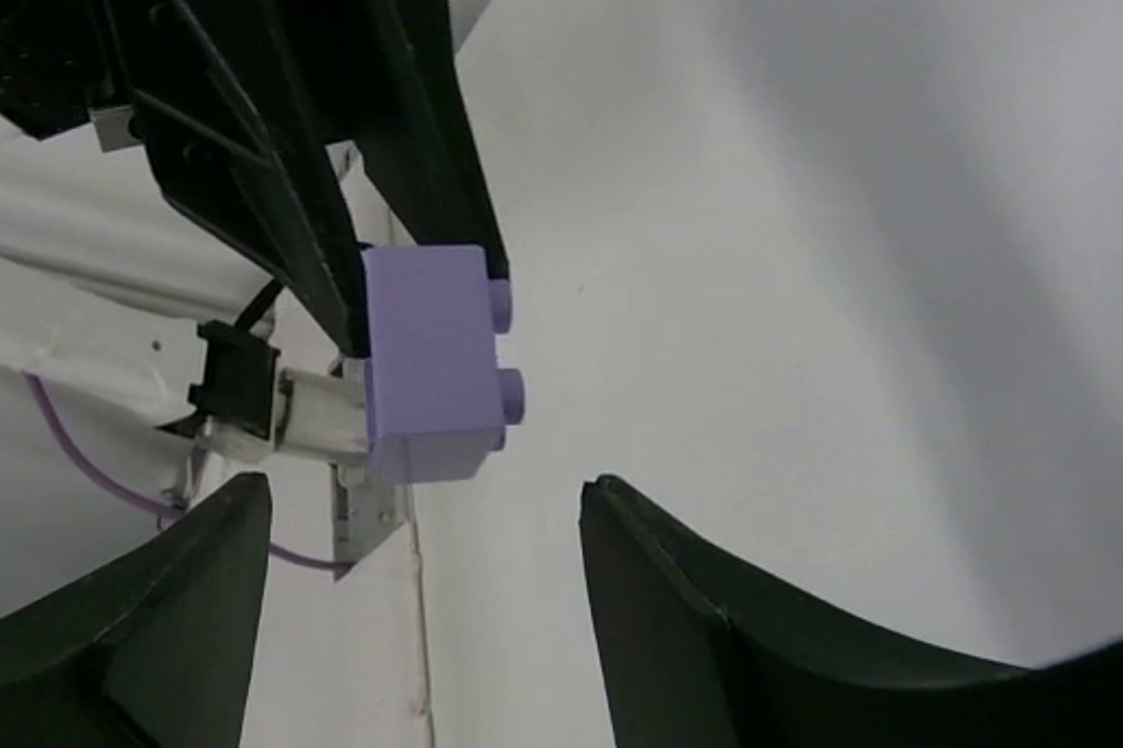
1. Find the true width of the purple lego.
20 millimetres
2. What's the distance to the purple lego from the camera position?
129 millimetres
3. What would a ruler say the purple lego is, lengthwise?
39 millimetres
